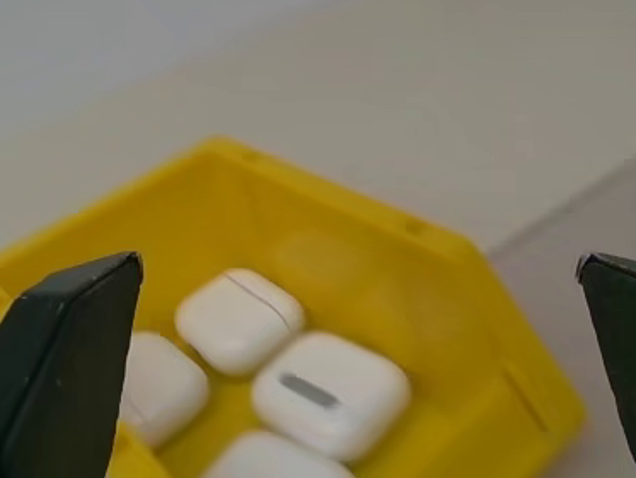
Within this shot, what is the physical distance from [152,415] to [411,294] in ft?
0.313

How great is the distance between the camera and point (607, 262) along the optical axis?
98 millimetres

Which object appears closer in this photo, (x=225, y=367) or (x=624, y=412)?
(x=624, y=412)

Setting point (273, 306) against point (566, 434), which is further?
point (273, 306)

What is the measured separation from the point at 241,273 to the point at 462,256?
10.4cm

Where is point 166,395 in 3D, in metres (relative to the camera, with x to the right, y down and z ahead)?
(-0.052, 0.054, 0.228)

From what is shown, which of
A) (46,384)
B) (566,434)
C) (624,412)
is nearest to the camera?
(46,384)

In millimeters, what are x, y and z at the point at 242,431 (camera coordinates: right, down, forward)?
(-26, 65, 227)

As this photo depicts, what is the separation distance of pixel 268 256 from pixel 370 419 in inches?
3.16

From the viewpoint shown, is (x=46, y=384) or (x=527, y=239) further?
(x=527, y=239)

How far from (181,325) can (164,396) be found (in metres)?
0.032

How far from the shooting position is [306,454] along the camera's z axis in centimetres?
19.3

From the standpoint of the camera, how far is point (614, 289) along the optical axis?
9.5 cm

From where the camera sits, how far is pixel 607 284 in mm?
97

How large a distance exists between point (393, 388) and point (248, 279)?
7.5cm

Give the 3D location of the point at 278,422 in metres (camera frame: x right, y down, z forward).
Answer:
(-0.012, 0.057, 0.209)

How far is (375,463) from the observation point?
209mm

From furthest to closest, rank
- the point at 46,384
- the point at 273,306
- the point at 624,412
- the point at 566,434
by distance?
the point at 273,306
the point at 566,434
the point at 624,412
the point at 46,384

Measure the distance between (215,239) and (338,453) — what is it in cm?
10.2

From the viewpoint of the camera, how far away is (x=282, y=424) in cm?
20.8

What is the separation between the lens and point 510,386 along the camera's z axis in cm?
18.2

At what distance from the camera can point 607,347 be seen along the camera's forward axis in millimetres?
97

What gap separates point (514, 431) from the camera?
6.98 inches
